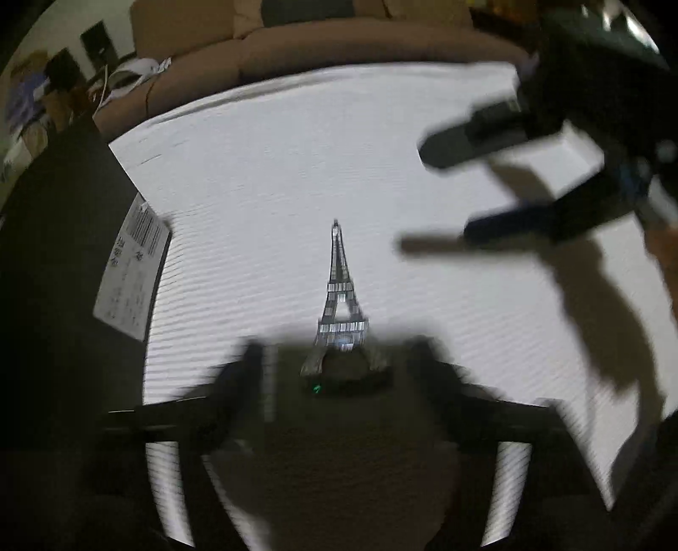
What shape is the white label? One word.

Rectangular

Camera distance of the striped table at (x=263, y=178)?

About 23.0 cm

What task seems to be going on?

Picking up a small tower model

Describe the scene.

A wrist camera looks over a white, finely ridged surface with a small Eiffel Tower model standing near the gripper's blurry dark jaws. A dark box with a white label is on the left, and another dark two-fingered gripper reaches in from the right, casting shadows. A brown sofa is in the background.

